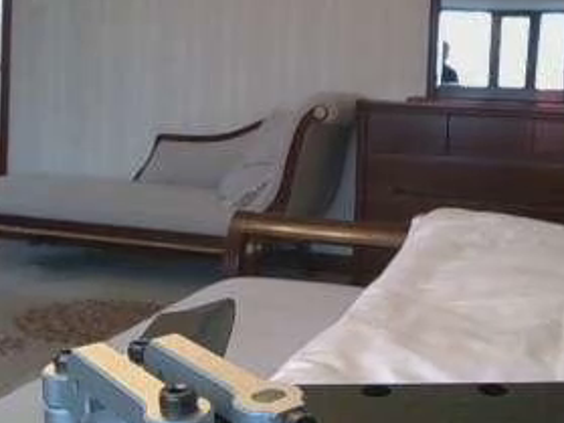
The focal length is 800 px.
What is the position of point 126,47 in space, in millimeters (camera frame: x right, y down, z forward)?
(-803, -858, 4206)

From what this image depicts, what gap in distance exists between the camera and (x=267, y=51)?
396.2 centimetres

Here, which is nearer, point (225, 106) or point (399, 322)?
point (399, 322)

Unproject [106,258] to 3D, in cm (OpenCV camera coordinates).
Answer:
(-84.6, 21.6, 405.8)

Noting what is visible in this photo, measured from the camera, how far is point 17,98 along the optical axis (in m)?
4.450

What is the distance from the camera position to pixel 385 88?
3794 millimetres

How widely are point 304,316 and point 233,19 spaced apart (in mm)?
2656

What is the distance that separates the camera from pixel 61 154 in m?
4.408

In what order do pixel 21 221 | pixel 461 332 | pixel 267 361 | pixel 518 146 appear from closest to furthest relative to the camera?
pixel 461 332 → pixel 267 361 → pixel 518 146 → pixel 21 221

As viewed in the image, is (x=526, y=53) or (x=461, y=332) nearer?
(x=461, y=332)

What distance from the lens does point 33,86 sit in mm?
4409

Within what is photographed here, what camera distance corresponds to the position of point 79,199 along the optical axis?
359.5cm

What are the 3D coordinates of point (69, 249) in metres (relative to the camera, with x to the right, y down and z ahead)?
(-1.066, 0.184, 4.246)

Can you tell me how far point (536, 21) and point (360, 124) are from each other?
3.184 ft

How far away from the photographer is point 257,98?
4.011m

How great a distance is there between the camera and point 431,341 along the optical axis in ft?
2.956

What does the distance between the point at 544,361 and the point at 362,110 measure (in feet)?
8.651

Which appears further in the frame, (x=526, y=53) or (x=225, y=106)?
(x=225, y=106)

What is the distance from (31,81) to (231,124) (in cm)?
116.6

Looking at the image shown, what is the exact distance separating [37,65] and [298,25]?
4.830 feet

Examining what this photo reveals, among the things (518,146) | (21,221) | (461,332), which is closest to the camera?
(461,332)

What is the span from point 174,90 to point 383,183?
1.328 m

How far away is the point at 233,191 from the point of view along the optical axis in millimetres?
3562
